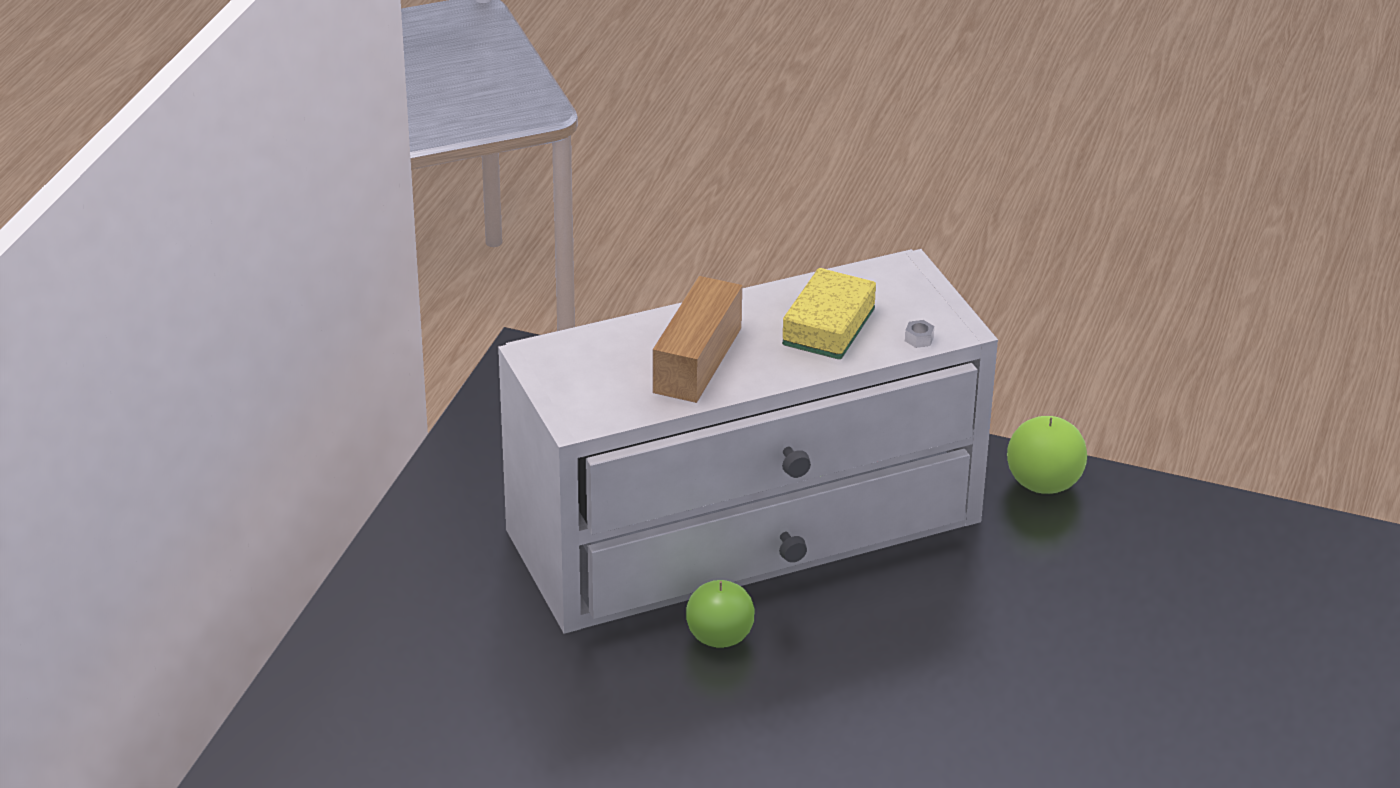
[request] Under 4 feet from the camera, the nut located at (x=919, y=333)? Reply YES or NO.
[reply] NO.
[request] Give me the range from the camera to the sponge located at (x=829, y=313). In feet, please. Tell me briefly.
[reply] That's 8.8 feet.
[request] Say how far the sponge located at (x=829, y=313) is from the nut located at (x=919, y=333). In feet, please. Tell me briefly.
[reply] Somewhere around 0.3 feet.
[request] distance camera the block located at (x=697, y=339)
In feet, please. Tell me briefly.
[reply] Close to 8.5 feet.
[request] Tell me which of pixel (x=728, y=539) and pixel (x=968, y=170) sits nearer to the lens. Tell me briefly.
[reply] Pixel (x=728, y=539), it seems.
